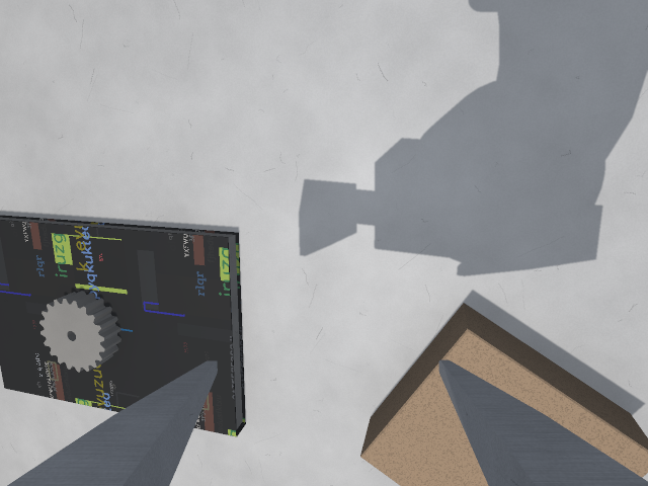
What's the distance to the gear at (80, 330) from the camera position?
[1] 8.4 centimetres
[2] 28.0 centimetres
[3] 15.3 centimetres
[2]

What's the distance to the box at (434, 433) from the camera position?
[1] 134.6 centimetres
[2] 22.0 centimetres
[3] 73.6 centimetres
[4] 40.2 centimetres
[2]

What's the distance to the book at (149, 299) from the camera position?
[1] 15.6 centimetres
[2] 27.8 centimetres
[2]

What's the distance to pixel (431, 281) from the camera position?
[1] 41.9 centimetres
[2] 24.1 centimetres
[2]

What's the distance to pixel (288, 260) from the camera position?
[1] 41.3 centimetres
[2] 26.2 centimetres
[2]

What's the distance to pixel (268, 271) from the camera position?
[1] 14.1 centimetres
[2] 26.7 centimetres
[2]

